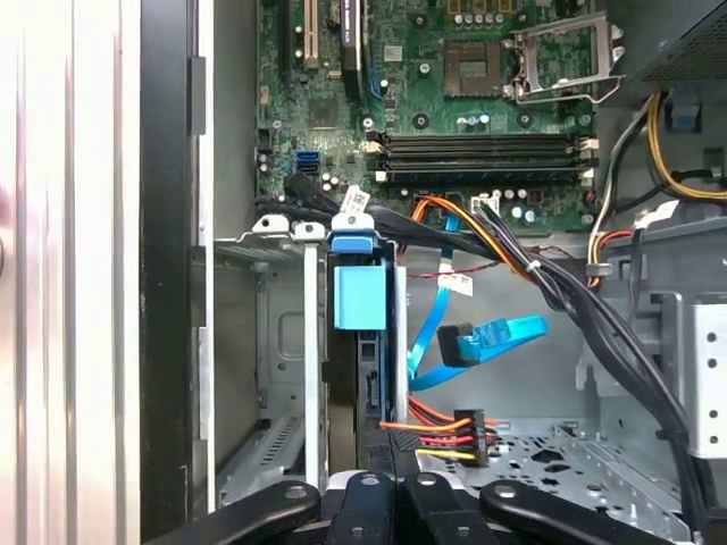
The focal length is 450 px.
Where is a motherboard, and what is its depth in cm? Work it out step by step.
Pixel: (387, 97)
Edge pixels: (258, 117), (593, 117)
Size in pixels = 593 - 258 = 335 px
Real size ≈ 24.2 cm
Distance from the camera = focal length * real size / size in pixels = 450 * 24.2 / 335 = 32.5 cm
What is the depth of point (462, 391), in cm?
33.9
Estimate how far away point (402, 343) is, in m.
0.195
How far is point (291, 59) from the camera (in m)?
0.330
